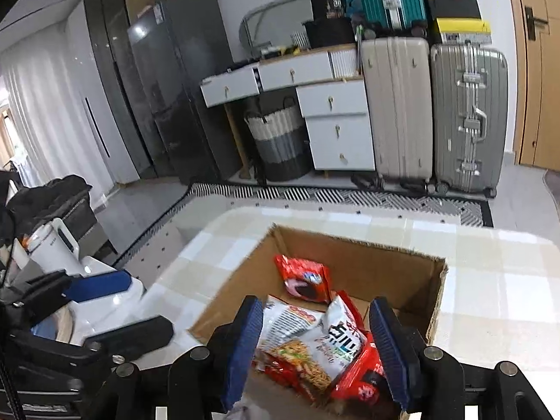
Prompt: Suppose the red packet at <360, 380> and the red cookie pack at <303, 278> were aligned directly in front of the lens, one behind the other. Which would hide the other, the red packet at <360, 380> or the red cookie pack at <303, 278>?
Response: the red packet

Prompt: If a horizontal line swept down the image from its top edge, which would it touch first, the red packet at <360, 380> or the red cookie pack at <303, 278>?
Response: the red cookie pack

